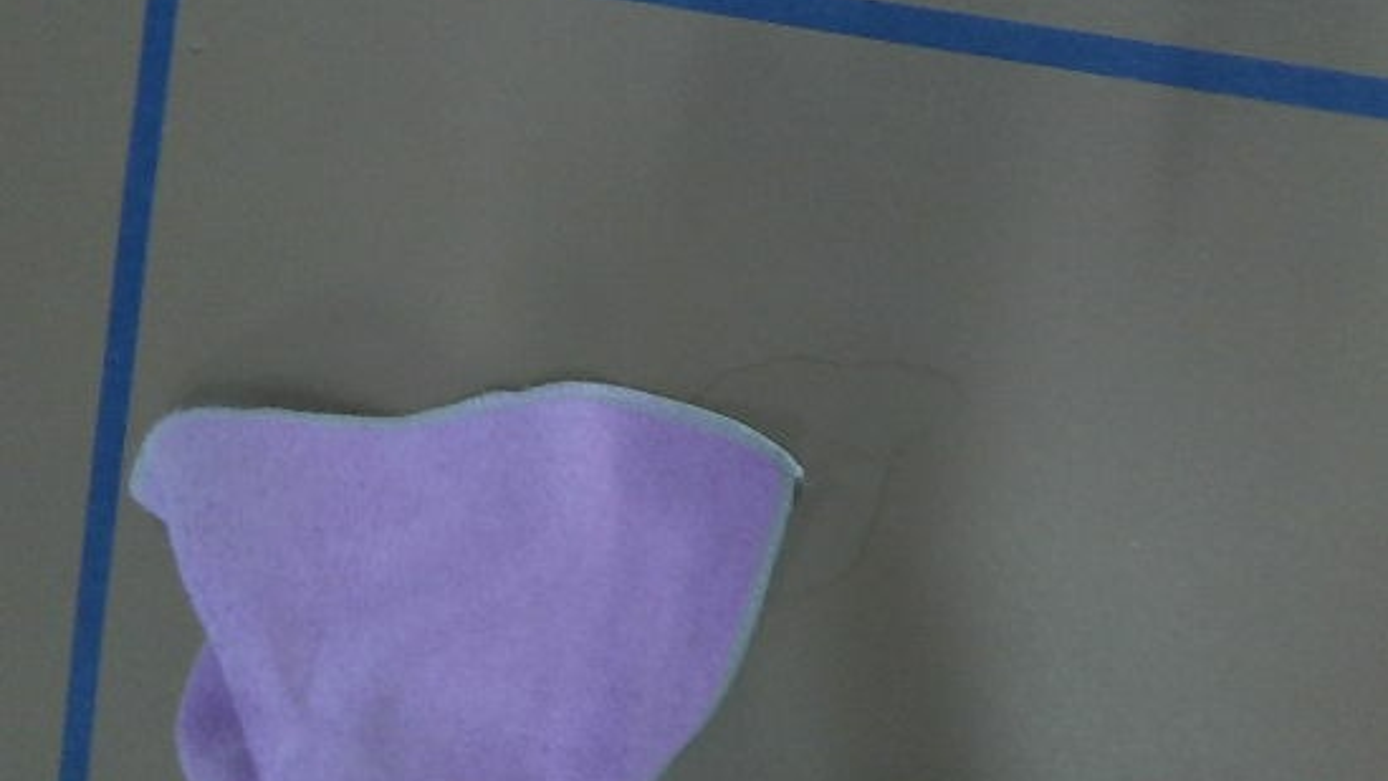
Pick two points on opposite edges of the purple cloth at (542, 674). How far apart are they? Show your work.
True span ≈ 15.8 cm
Edges: (185, 699), (737, 661)
Apparent span = √((737 − 185)² + (699 − 661)²) = 553 px
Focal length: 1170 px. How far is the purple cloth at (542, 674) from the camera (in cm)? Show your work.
Distance = focal length × true span ÷ apparent span = 1170 × 15.8 ÷ 553 = 33.4 cm
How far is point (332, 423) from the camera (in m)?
0.337
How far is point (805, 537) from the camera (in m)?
0.329
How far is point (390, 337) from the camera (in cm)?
34.1
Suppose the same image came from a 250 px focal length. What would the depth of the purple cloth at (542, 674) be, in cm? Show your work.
Distance = focal length × true span ÷ apparent span = 250 × 15.8 ÷ 553 = 7.1 cm
